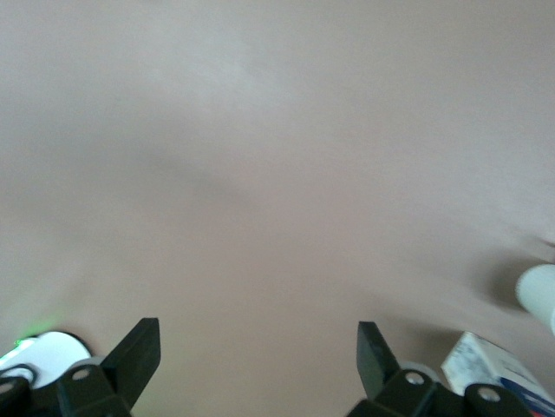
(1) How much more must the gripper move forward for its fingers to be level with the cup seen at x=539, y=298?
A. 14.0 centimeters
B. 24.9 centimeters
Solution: B
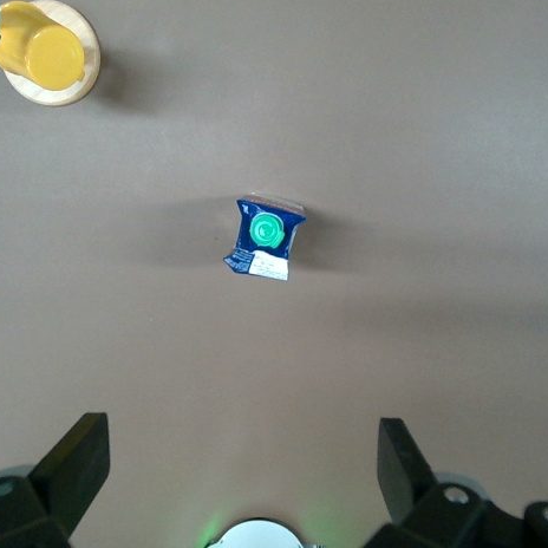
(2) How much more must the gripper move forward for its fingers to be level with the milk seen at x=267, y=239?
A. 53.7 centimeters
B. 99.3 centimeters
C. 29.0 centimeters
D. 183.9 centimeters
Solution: C
